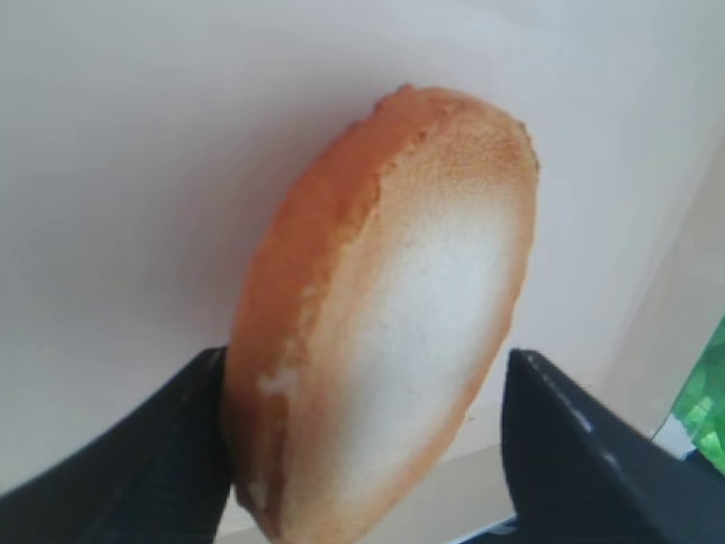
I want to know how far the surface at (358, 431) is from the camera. Maybe 106mm.
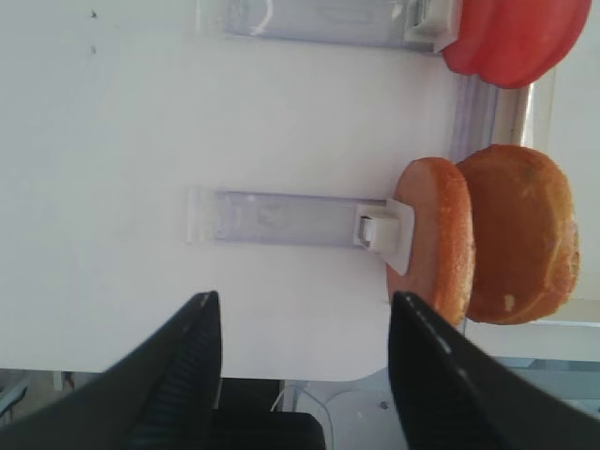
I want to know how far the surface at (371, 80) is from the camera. Maybe 291mm.
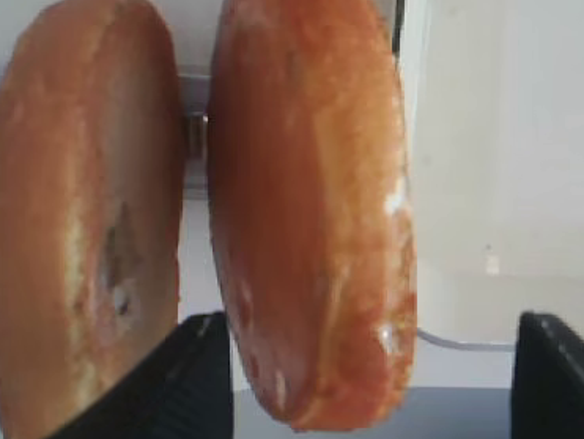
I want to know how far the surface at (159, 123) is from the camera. Maybe 175mm.
